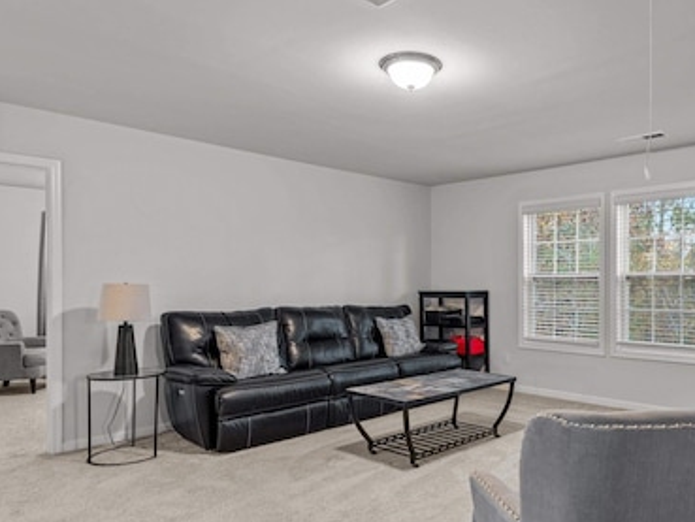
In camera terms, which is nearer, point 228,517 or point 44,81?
point 228,517

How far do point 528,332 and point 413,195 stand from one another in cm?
227

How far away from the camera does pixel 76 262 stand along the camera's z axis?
487cm

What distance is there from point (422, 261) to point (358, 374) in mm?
2584

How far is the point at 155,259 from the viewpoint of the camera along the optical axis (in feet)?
17.3

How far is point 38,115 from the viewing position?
188 inches

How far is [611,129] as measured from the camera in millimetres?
4553

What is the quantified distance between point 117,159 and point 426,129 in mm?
2489

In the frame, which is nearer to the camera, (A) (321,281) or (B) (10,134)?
(B) (10,134)

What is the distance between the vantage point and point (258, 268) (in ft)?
19.5

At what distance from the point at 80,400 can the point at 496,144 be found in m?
3.98

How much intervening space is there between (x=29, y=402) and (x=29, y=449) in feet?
6.93

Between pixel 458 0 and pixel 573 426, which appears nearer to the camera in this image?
pixel 573 426

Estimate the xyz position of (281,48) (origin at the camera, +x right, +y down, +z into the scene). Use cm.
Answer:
(-32, -113, 329)

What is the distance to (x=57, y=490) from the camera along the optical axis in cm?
380

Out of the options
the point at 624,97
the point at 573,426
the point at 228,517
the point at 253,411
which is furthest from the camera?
the point at 253,411

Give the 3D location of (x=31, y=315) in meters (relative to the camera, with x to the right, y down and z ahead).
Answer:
(-4.03, 0.74, 8.43)

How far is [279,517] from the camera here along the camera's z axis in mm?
3143

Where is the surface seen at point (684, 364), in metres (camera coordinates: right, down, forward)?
(3.07, 0.94, 4.88)

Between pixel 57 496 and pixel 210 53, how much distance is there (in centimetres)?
270

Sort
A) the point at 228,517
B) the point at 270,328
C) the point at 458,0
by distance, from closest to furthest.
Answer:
the point at 458,0 → the point at 228,517 → the point at 270,328

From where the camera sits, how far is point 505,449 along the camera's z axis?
4.10 metres

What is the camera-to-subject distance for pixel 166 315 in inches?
204
